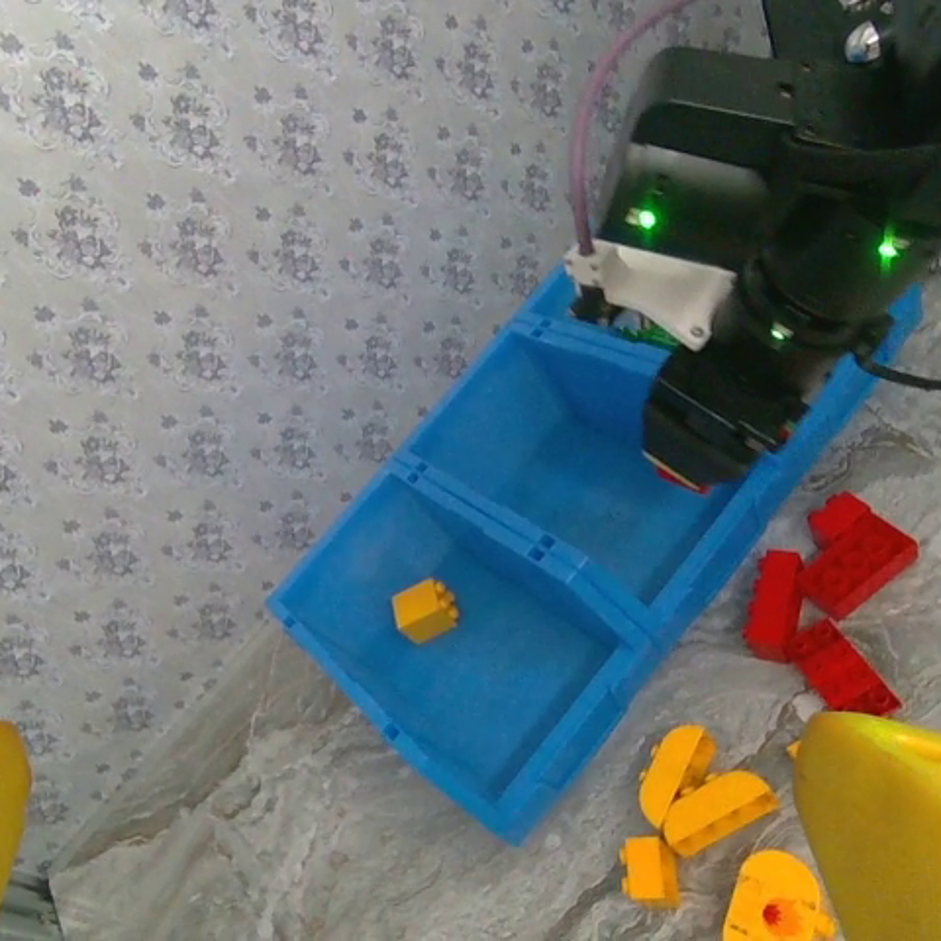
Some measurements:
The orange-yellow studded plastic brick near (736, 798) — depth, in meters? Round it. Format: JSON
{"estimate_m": 0.42}
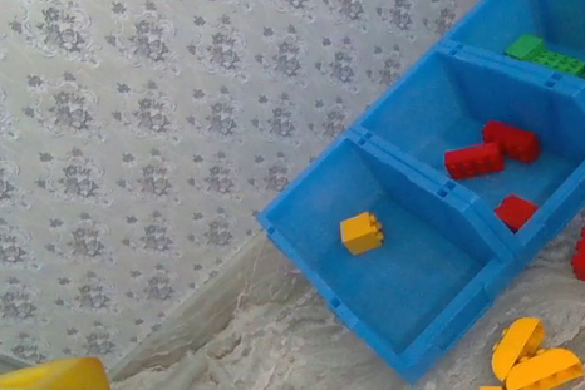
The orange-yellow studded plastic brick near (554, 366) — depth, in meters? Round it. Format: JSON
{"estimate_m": 0.41}
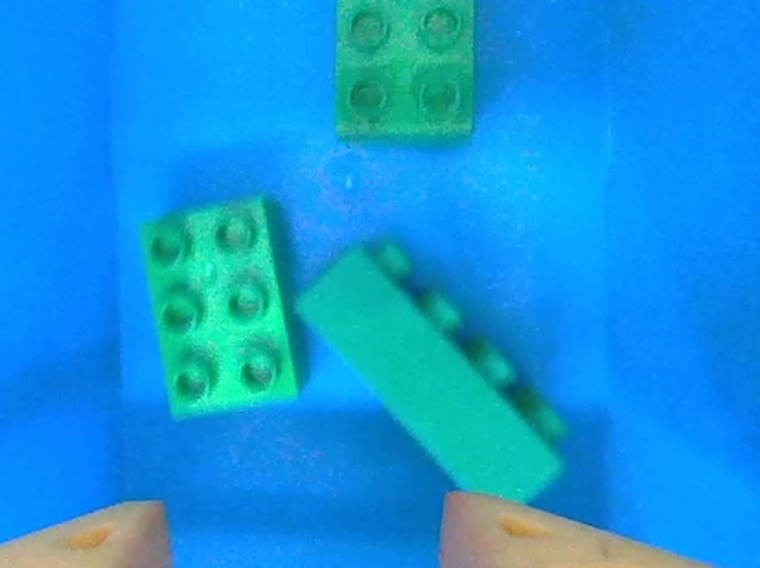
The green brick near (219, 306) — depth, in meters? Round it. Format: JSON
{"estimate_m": 0.17}
